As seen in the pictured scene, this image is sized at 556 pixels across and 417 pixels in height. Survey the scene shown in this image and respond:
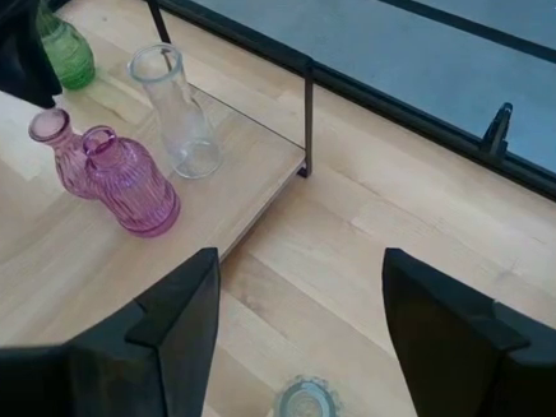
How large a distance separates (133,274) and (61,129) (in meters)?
0.15

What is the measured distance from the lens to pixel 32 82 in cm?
32.3

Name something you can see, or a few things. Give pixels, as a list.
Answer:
- clear vase [171,112]

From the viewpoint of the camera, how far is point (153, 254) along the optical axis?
417 millimetres

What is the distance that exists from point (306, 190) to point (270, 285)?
0.12 meters

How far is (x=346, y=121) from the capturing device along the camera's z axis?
20.75 inches

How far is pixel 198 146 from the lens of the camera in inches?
17.65

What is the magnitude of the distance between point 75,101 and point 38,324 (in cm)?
33.1

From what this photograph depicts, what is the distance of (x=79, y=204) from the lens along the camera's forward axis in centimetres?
44.9

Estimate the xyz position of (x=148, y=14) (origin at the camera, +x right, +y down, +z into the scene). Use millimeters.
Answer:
(-209, -312, 652)

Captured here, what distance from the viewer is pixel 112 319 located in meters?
0.07

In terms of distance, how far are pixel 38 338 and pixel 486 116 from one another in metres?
1.56

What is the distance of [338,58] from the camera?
1.70 meters

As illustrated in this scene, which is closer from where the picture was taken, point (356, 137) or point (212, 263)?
point (212, 263)

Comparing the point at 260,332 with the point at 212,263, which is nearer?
the point at 212,263

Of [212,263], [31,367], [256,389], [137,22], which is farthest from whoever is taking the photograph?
[137,22]

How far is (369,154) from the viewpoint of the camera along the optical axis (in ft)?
1.65

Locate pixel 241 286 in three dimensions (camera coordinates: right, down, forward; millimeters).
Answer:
(-39, 82, 441)
